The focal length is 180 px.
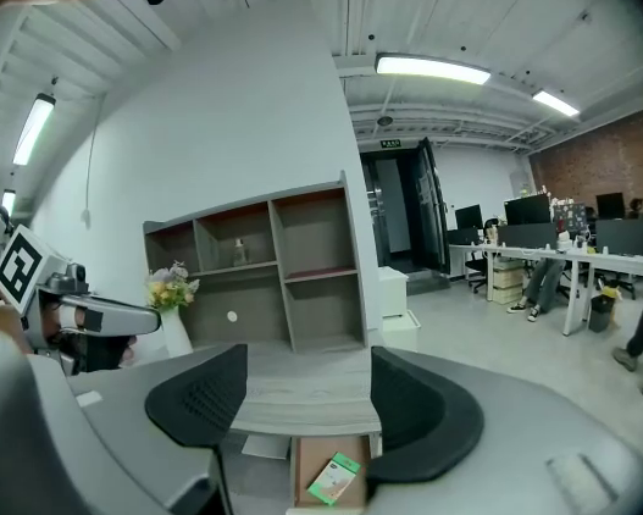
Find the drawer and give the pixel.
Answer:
(301, 503)

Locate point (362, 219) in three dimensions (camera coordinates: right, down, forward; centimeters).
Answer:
(15.9, -14.6, 69.0)

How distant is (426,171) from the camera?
9.224ft

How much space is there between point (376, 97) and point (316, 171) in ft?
7.128

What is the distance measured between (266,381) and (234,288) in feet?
1.341

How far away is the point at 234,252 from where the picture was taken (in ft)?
2.116

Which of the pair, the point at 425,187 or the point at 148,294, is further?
the point at 425,187

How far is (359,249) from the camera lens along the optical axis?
2.294 feet

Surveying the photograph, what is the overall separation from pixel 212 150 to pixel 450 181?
12.943 feet

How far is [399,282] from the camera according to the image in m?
1.121

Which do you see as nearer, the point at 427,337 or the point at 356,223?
the point at 356,223

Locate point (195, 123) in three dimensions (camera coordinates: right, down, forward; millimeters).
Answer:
(-613, -674, 678)

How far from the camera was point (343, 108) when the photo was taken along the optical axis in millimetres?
657

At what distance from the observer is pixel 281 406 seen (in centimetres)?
37.2

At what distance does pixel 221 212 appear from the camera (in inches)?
23.68

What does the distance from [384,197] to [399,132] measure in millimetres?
1254

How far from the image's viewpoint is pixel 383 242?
11.590 ft

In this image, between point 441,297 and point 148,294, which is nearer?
point 148,294
